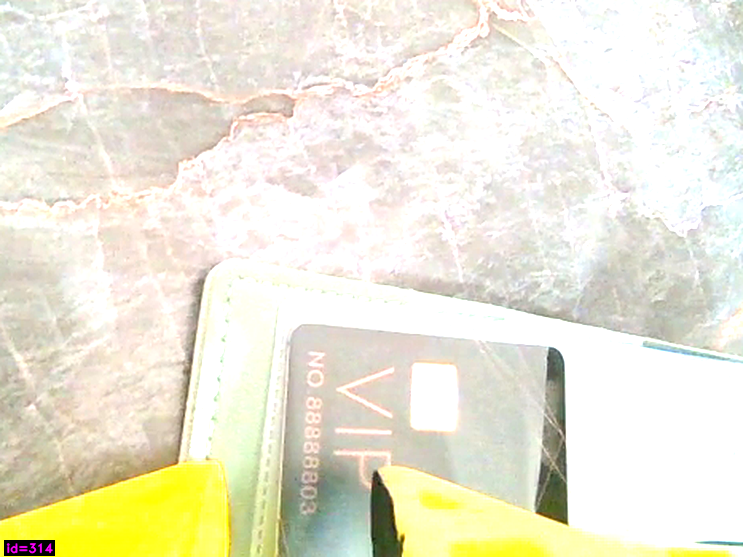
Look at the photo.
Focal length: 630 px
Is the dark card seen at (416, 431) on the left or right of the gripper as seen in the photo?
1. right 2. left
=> 1. right
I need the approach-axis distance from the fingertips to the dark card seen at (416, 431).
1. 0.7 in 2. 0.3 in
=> 1. 0.7 in
